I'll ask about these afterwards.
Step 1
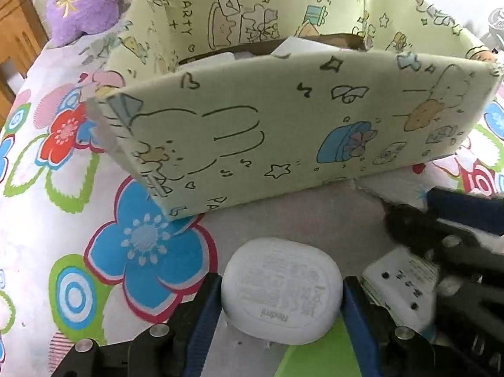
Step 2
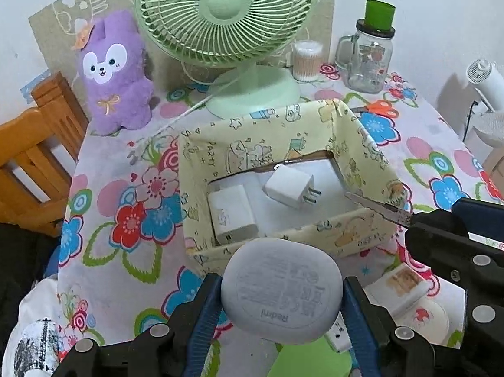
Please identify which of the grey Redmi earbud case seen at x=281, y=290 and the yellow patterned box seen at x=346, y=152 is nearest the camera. The grey Redmi earbud case
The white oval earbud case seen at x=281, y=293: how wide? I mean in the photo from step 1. 2.0 inches
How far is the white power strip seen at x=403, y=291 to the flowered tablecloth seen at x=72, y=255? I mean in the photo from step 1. 7.7 inches
